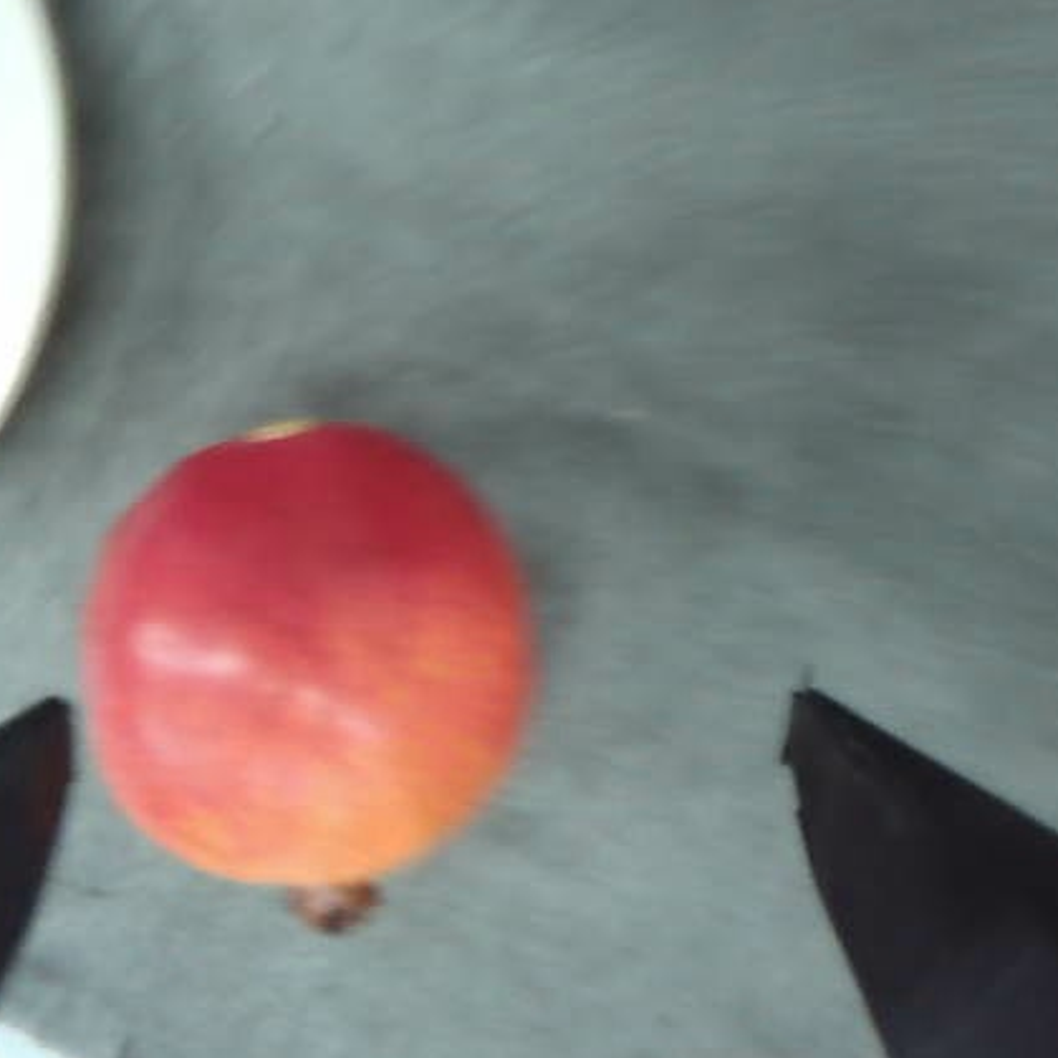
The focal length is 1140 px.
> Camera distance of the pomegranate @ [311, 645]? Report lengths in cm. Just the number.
16.7
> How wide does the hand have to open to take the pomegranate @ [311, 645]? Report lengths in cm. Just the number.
7.5
